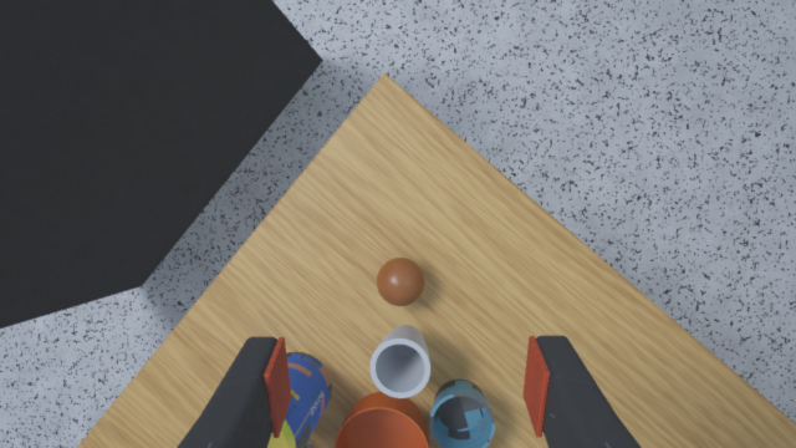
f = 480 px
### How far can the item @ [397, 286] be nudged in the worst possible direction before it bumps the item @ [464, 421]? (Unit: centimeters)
8.1

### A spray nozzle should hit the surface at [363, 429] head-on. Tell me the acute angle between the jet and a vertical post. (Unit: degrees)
0

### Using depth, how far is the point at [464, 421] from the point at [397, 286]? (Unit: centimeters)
14.7

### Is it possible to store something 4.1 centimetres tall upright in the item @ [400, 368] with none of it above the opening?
Yes.

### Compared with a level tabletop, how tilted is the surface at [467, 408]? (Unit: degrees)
0

